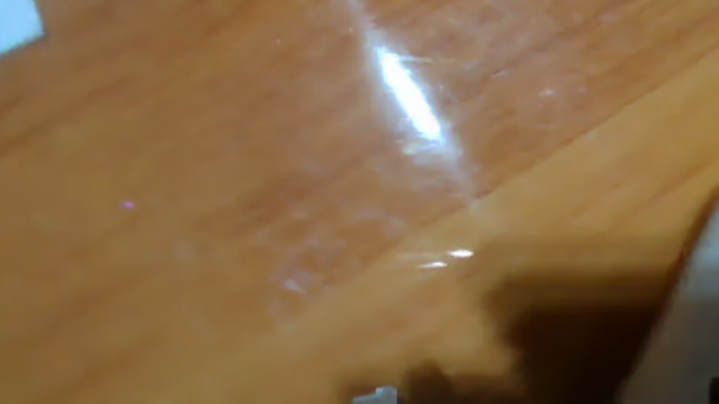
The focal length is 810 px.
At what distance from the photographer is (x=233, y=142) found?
310 millimetres

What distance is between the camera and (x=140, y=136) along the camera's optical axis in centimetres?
31.4

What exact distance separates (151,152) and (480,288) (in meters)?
0.135

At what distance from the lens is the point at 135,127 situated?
12.38 inches

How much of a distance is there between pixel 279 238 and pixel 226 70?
0.218ft

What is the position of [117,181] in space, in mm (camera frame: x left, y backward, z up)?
(92, -316, 8)

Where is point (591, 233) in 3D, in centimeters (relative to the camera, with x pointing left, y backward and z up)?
(-8.6, -29.5, -1.2)

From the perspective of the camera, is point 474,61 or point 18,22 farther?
point 18,22

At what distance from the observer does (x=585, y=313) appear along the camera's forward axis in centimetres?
29.6

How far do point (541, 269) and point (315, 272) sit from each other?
0.085m

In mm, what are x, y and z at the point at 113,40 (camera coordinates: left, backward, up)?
(93, -315, 61)

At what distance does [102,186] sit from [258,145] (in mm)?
62

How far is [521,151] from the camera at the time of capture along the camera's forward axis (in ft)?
0.974

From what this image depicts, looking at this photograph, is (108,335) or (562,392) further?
(108,335)

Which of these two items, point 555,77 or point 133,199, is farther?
point 133,199

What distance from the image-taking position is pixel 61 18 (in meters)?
0.317

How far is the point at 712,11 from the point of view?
28.6cm

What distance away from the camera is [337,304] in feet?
1.008

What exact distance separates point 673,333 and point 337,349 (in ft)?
0.402

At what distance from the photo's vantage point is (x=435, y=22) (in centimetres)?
29.9

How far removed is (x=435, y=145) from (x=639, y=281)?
0.091 meters
